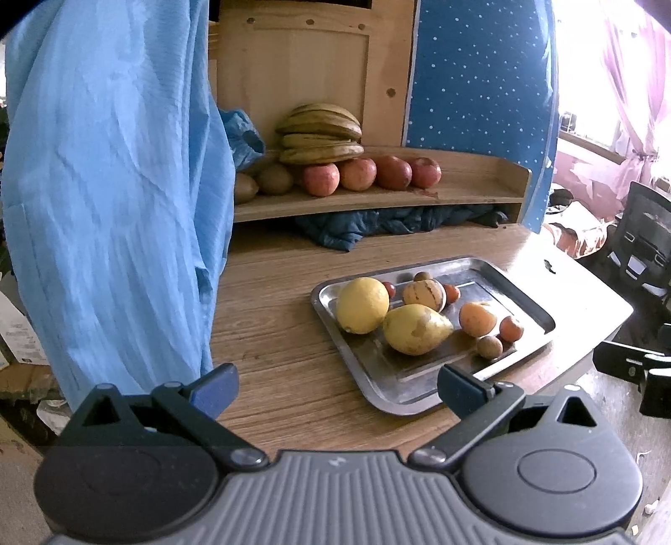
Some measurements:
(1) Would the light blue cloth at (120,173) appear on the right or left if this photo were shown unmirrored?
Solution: Left
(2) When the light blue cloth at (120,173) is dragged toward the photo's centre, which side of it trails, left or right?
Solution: Left
